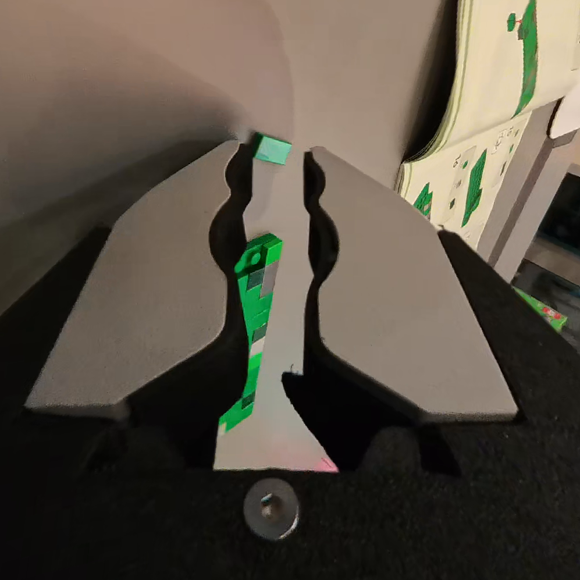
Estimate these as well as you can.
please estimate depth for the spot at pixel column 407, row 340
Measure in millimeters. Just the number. 76
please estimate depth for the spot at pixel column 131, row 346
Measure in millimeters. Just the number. 74
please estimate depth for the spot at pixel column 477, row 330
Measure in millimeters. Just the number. 78
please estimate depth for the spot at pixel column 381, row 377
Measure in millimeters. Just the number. 72
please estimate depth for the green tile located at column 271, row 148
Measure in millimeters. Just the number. 143
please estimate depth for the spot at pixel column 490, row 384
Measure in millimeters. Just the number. 72
